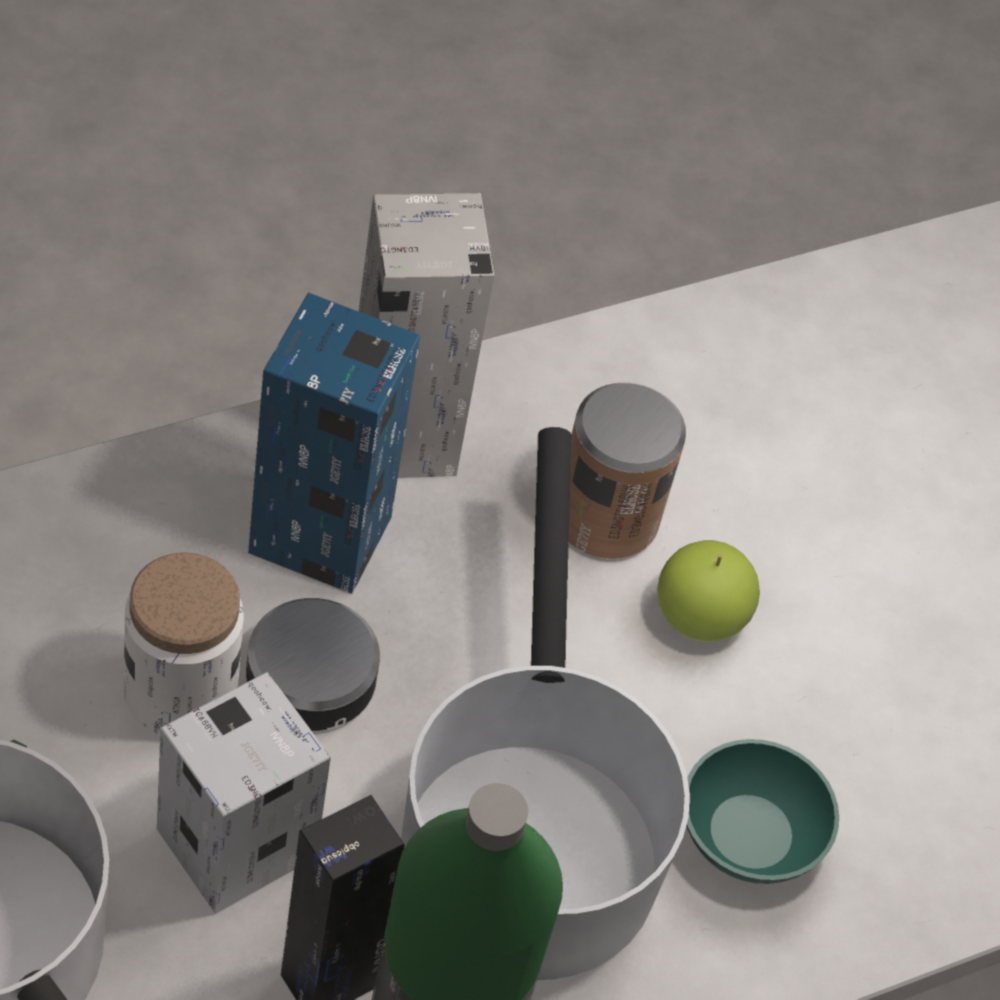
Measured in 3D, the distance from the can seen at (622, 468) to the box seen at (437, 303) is 0.16 meters.
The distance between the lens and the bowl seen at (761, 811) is 1.69 meters.
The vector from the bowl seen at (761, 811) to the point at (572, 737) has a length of 0.13 meters.
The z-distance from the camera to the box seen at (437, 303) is 1.66 meters.
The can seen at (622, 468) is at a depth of 1.71 meters.
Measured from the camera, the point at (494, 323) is 2.75 meters away.
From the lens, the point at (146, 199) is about 2.79 meters away.
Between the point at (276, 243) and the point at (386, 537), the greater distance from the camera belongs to the point at (276, 243).
